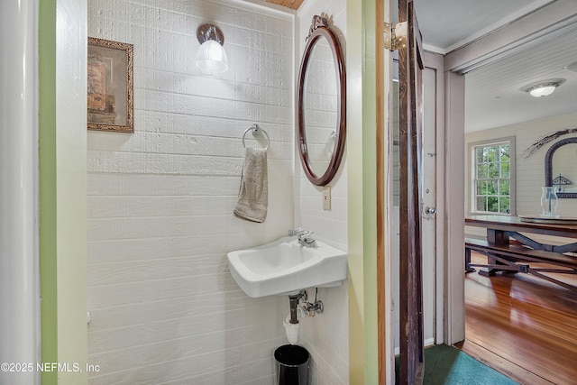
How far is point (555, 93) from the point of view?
3.57 meters

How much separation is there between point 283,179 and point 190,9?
1104mm

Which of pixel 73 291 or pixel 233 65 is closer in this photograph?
pixel 73 291

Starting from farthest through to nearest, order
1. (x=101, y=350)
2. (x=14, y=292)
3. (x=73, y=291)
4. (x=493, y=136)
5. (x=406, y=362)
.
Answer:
(x=493, y=136) → (x=101, y=350) → (x=406, y=362) → (x=73, y=291) → (x=14, y=292)

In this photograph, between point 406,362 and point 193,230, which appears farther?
point 193,230

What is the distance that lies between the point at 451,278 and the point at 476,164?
513 centimetres

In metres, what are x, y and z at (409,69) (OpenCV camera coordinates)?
(0.50, -0.50, 1.15)

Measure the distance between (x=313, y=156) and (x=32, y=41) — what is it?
1.30 m

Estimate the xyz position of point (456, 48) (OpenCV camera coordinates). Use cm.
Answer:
(119, -102, 199)

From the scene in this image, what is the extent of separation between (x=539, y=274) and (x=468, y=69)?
9.04ft

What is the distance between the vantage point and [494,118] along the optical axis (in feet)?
16.0

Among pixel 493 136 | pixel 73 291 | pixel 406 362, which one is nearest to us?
pixel 73 291

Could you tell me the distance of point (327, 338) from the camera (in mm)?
1478

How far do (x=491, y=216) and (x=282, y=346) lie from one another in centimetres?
387

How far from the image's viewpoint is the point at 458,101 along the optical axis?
2.06 metres

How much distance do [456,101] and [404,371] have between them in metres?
1.83

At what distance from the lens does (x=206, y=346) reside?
1.61 metres

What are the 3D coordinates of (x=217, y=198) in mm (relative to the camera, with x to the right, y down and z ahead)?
(-413, 37, 1642)

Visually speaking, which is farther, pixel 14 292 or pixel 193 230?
pixel 193 230

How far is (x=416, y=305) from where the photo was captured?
4.36 feet

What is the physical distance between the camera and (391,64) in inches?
47.8

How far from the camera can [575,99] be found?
3.82 meters

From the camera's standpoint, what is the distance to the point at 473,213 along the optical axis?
6.06 metres
